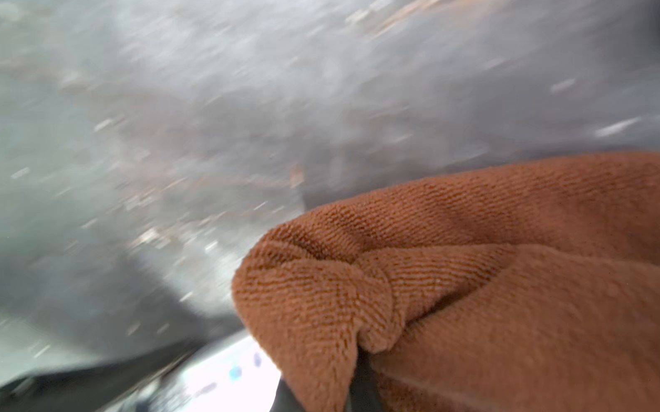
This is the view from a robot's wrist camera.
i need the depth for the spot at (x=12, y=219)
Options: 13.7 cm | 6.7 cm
13.7 cm
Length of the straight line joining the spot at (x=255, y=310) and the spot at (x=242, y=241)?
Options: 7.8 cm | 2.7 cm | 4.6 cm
4.6 cm
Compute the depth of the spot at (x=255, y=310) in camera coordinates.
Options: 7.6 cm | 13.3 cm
7.6 cm
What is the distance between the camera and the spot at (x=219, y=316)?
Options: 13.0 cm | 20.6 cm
13.0 cm
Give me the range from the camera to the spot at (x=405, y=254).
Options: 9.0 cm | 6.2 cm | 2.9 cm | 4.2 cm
9.0 cm
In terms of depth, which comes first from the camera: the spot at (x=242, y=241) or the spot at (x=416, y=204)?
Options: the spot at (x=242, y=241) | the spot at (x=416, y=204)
the spot at (x=416, y=204)
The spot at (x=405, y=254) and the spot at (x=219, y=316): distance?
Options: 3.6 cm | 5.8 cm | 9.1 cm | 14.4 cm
9.1 cm
